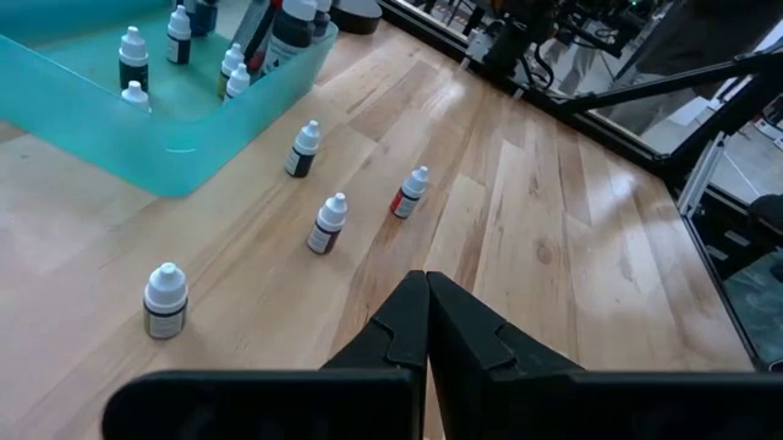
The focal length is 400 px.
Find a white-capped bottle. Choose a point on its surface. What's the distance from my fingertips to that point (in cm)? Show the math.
Where the fingertips would meet: at (431, 293), depth ≈ 11.0 cm
White-capped bottle: at (414, 187), depth ≈ 32.6 cm
Forward = object depth - fingertip depth = 32.6 - 11.0 = 21.6 cm
Right of the fingertips ≈ 0.6 cm
Down from the fingertips ≈ -4.9 cm
Distance = sqrt(forward^2 + right^2 + down^2) = sqrt(21.6^2 + 0.6^2 + (-4.9)^2) = 22.2 cm
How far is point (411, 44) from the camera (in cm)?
67.1
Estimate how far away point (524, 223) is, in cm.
42.2
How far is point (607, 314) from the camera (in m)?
0.369
